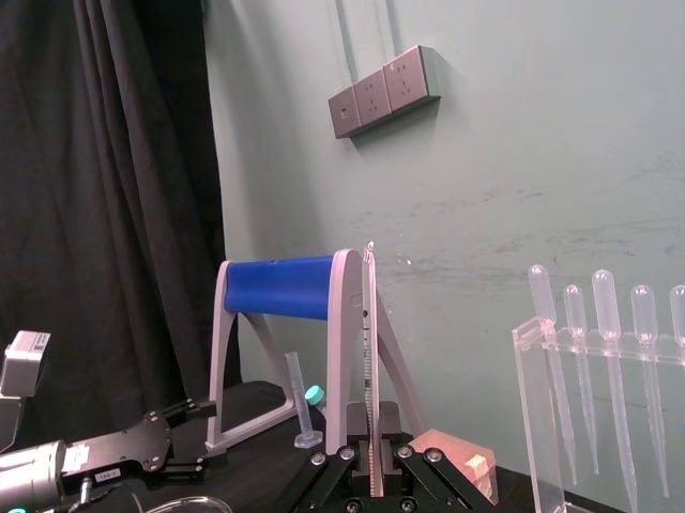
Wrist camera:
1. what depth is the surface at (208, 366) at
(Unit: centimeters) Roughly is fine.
100 cm.
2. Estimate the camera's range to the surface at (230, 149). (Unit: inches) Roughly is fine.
54 in.
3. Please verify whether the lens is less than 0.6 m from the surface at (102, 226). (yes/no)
No.
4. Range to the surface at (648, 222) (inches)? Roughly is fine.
21 in.
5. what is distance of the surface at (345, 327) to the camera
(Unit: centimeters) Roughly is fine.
42 cm.
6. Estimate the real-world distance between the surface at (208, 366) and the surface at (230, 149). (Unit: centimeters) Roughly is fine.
72 cm.
